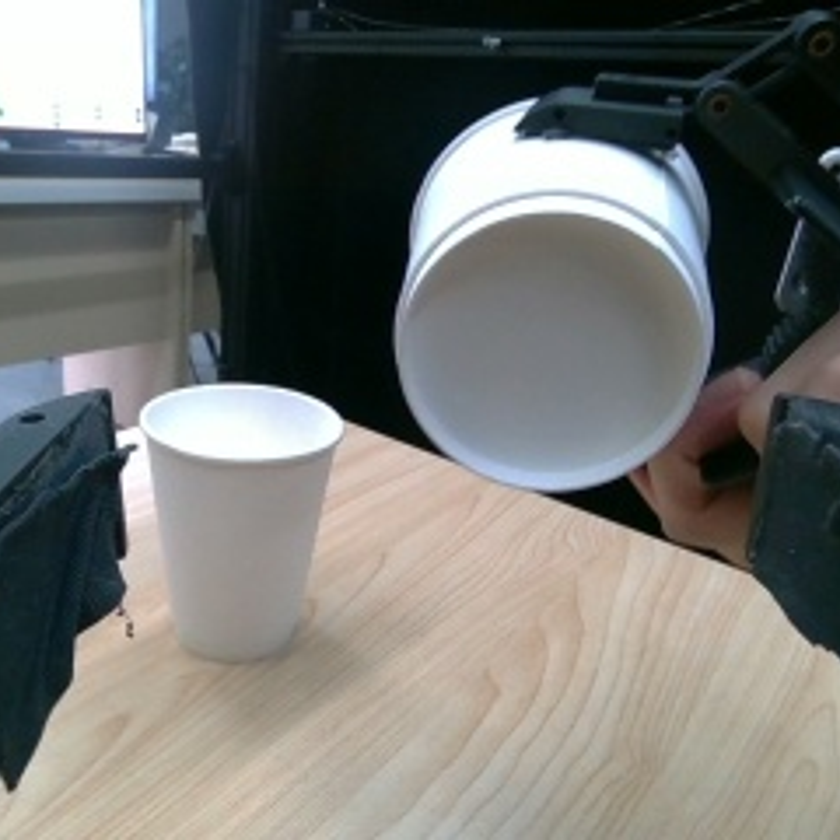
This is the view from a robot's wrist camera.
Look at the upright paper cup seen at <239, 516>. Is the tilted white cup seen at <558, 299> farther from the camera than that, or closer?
closer
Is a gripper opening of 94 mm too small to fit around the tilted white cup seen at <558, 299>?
no
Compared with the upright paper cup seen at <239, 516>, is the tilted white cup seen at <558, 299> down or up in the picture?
up
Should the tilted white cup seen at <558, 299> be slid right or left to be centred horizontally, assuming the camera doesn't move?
left
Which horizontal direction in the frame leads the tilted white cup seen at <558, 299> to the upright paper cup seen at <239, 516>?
left
